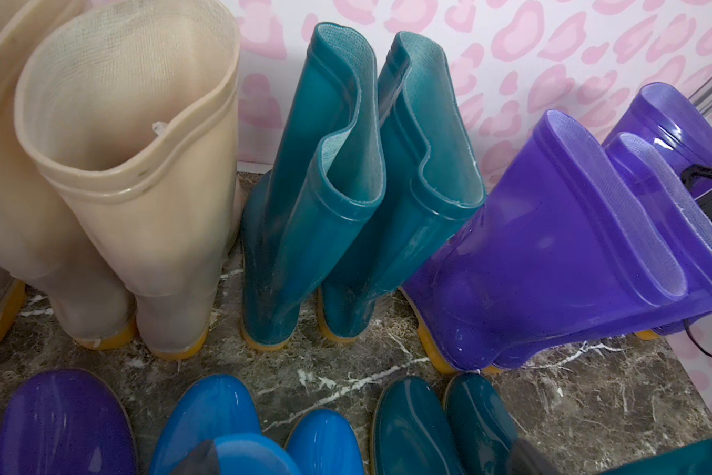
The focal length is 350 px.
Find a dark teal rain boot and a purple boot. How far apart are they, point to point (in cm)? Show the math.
Dark teal rain boot: at (434, 195), depth ≈ 19.4 cm
Purple boot: at (560, 261), depth ≈ 27.9 cm
Difference across the image ≈ 12.3 cm
Depth difference = 27.9 − 19.4 = 8.5 cm
Total distance = √(difference across the image² + depth difference²) = √(12.3² + 8.5²) = 15.0 cm
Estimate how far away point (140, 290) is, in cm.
22.5
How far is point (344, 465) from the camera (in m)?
0.316
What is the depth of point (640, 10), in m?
0.480
